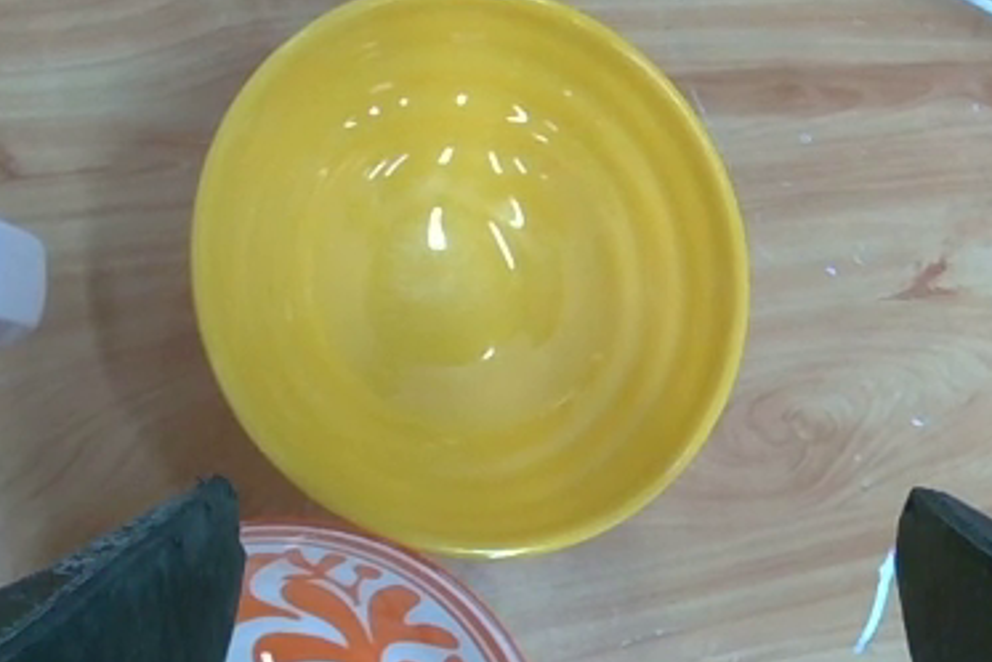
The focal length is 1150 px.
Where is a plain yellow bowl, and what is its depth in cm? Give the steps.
Pixel: (469, 235)
Edges: (192, 268), (745, 268)
Size in pixels = 745 - 192 = 553 px
Actual size ≈ 12.4 cm
Distance = focal length · actual size / size in pixels = 1150 · 12.4 / 553 = 25.8 cm
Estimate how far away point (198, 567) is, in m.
0.13
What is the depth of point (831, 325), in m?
0.34
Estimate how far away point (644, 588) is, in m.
0.31
